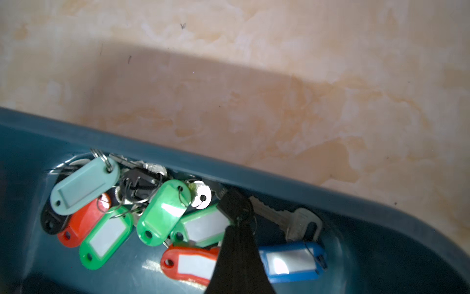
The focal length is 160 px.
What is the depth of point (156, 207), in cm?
10.8
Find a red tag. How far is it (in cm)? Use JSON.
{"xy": [85, 218], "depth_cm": 11.7}
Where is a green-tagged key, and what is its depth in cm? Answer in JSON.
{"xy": [111, 231], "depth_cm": 11.5}
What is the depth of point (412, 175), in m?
0.11
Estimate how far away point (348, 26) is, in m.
0.12
